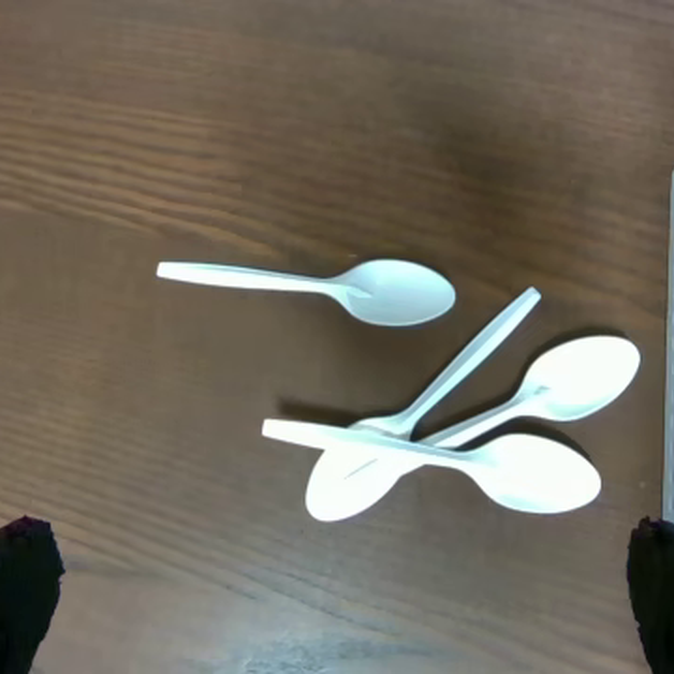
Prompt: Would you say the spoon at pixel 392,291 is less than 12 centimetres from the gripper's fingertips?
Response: No

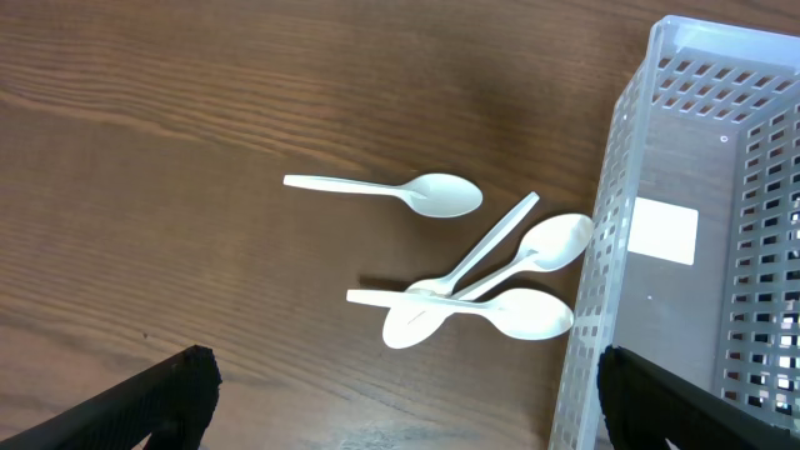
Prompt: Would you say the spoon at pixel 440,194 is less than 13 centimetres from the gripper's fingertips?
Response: No

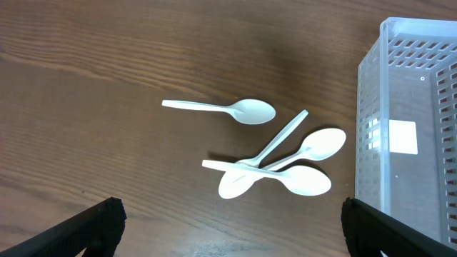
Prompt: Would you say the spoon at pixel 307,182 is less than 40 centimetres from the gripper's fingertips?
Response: Yes

